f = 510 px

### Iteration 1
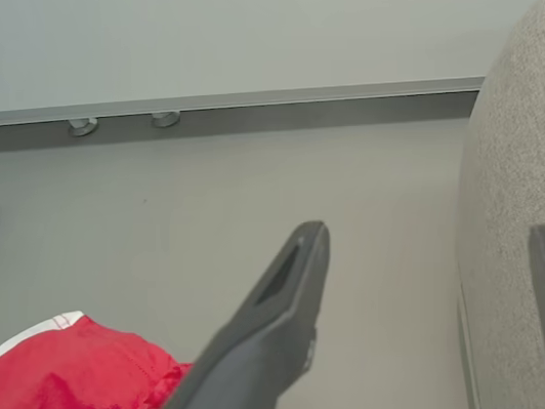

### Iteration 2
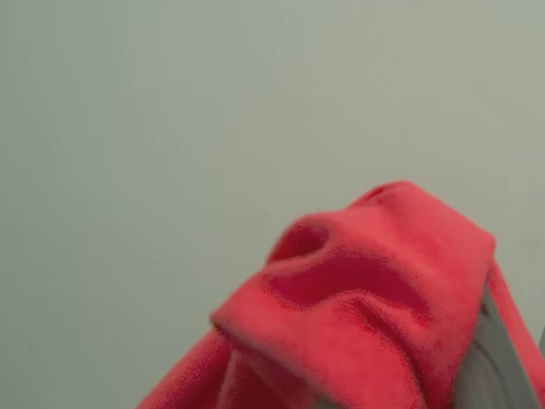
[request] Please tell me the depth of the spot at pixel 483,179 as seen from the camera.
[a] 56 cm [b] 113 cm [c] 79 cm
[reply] a
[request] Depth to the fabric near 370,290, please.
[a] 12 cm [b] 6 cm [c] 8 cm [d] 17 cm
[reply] c
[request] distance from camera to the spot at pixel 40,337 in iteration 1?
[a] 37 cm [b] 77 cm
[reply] a
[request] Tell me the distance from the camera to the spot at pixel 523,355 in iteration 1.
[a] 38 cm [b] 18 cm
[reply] b
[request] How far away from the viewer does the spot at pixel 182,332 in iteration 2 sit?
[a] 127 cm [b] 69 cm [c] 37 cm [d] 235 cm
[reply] b
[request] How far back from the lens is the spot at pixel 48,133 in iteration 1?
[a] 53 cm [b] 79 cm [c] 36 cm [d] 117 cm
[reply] b
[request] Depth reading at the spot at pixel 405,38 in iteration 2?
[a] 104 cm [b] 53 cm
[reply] b
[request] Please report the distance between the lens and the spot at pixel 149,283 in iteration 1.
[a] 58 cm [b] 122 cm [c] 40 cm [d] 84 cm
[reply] a
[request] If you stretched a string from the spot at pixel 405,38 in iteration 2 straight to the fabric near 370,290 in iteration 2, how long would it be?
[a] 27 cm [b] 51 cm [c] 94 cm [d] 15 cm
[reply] b
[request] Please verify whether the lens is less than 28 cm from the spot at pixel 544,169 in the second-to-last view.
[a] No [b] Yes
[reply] b
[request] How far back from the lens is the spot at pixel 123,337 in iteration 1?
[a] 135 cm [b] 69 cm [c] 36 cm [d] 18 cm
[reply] c
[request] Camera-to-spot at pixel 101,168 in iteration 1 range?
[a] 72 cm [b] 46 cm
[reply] a
